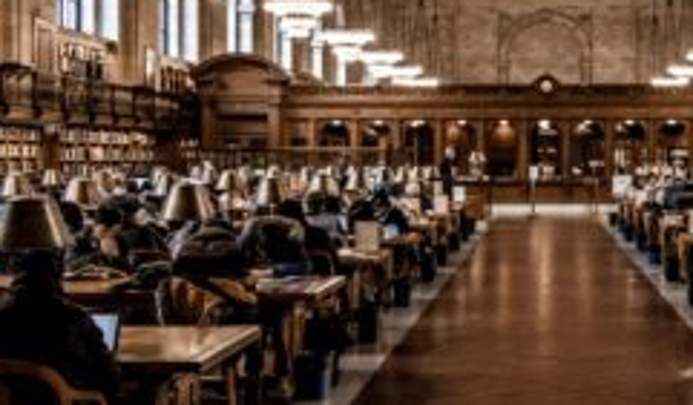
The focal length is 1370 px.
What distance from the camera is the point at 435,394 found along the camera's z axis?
8910 millimetres

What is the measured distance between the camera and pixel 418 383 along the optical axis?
938 centimetres

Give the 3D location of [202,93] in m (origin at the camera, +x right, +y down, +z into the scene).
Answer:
(-3.17, -2.46, 31.40)

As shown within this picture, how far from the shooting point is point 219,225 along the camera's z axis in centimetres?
1038

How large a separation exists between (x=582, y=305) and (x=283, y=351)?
5.78 m

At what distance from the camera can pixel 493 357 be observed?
1043 centimetres

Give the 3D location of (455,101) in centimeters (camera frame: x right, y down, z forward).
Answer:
(282, -260, 3548)

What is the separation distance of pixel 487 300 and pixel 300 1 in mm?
12384

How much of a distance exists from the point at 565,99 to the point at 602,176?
8.25 ft

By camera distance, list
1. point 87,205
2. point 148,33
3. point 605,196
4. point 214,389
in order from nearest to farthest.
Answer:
point 214,389, point 87,205, point 148,33, point 605,196

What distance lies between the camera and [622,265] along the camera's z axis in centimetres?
1844

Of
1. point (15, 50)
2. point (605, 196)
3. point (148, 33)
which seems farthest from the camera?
point (605, 196)

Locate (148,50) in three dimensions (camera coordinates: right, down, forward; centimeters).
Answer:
(-377, -295, 2713)

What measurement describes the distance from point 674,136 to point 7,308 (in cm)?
3204

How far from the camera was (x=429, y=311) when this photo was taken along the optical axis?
44.5 feet

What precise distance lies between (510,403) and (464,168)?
91.6 ft

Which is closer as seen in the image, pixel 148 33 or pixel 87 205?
pixel 87 205

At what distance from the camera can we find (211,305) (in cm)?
754

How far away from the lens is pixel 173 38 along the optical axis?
1214 inches

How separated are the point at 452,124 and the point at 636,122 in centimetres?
484

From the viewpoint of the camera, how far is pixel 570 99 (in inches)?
1380

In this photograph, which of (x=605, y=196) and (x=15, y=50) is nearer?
(x=15, y=50)

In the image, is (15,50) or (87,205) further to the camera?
(15,50)
